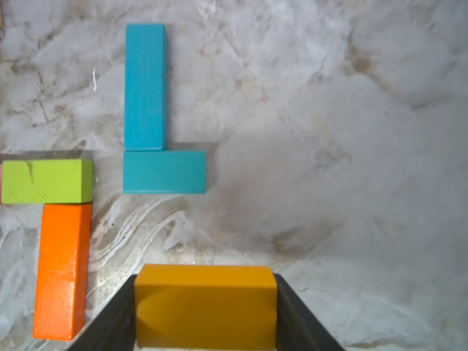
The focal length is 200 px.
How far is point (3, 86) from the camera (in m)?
0.164
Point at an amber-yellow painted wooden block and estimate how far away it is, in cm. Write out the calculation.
Position in the image: (203, 307)
Edges: (135, 305), (276, 308)
Apparent size = sqrt((276 - 135)^2 + (308 - 305)^2) = 141 px
True size ≈ 5.8 cm
Distance = focal length * true size / apparent size = 200 * 5.8 / 141 = 8.2 cm
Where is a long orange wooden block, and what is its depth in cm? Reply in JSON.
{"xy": [66, 220], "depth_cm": 14.4}
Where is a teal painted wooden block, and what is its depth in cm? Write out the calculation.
Position in the image: (145, 48)
Edges: (145, 150), (146, 24)
Apparent size = sqrt((146 - 145)^2 + (150 - 24)^2) = 126 px
True size ≈ 8.8 cm
Distance = focal length * true size / apparent size = 200 * 8.8 / 126 = 14.0 cm
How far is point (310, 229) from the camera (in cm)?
15.4
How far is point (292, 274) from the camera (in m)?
0.152
